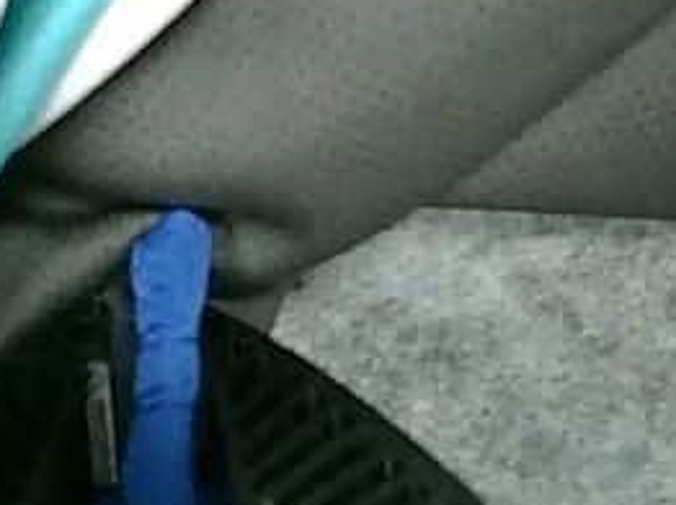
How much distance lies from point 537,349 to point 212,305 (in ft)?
0.130

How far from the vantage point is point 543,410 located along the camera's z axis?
5.56 inches

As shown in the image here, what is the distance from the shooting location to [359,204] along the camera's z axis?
10.8 cm

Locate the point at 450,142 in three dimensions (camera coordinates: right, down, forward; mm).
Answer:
(10, -10, 104)

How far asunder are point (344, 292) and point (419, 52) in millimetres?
42

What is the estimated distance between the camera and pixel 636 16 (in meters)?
0.100

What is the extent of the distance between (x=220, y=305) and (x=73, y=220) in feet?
0.066

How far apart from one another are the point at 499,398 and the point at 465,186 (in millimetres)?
35

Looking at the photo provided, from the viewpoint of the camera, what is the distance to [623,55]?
10.5 cm

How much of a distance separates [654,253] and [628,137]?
0.101 feet

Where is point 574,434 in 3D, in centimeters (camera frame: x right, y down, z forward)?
(2.7, 2.1, 14.3)

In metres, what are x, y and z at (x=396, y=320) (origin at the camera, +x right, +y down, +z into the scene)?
(0.006, 0.008, 0.135)

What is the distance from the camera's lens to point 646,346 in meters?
0.140

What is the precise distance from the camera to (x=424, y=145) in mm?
103

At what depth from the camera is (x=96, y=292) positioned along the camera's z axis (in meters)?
0.116

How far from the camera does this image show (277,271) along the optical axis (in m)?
0.115

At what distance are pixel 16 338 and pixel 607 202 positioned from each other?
59 millimetres

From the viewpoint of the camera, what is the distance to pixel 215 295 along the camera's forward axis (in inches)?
4.76
